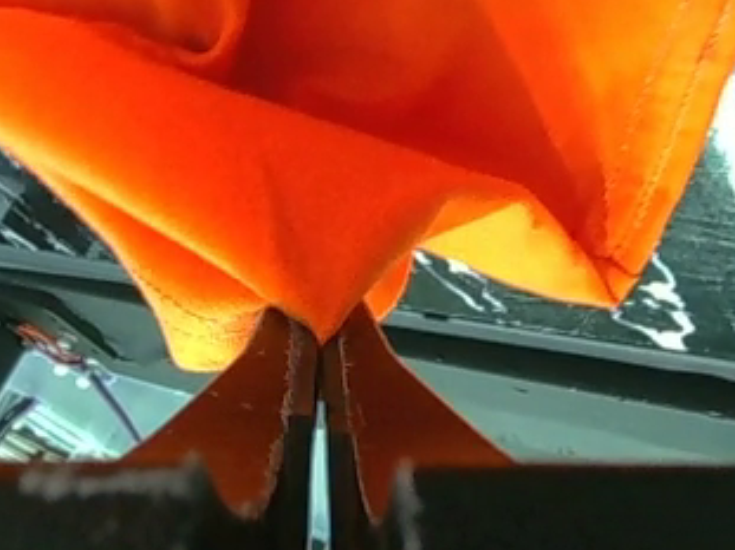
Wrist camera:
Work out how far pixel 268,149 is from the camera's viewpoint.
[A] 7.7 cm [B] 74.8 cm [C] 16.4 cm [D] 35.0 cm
C
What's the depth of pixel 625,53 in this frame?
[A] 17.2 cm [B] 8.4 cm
A
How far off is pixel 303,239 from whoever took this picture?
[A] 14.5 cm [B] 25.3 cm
A
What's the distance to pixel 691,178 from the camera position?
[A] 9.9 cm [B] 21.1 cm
B
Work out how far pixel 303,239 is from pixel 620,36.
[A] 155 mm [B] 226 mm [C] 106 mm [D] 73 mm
D
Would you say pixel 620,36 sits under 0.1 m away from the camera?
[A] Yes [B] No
B
